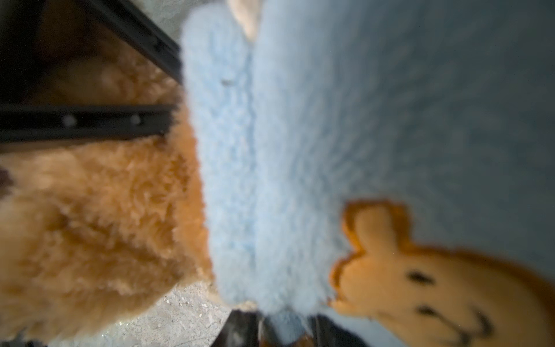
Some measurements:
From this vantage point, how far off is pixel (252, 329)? 66 mm.
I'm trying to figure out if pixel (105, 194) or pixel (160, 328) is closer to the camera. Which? Pixel (105, 194).
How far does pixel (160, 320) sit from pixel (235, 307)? 142 mm.
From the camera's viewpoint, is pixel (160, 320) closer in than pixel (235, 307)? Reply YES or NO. NO.
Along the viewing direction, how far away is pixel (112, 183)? 64 mm.
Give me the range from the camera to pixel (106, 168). 65 mm.
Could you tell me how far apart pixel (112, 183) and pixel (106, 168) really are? 5 mm.
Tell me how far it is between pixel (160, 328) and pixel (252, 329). 143 mm.
